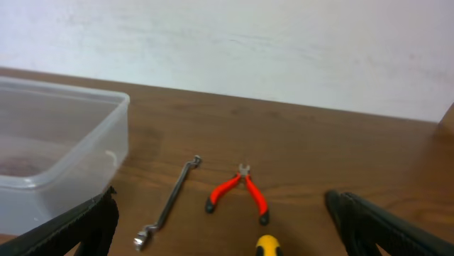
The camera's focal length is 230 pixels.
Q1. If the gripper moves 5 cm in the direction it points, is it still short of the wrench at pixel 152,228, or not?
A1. Yes

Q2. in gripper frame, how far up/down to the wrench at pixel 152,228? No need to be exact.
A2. 14 cm down

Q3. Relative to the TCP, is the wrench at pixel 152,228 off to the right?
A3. No

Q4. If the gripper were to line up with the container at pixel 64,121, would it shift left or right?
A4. Left

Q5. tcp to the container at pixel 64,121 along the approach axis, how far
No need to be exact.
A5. 26 cm

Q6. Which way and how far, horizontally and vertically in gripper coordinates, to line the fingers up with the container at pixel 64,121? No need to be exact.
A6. 25 cm left; 7 cm down

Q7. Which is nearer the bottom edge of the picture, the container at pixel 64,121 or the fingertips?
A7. The fingertips

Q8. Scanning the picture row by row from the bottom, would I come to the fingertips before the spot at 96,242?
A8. No

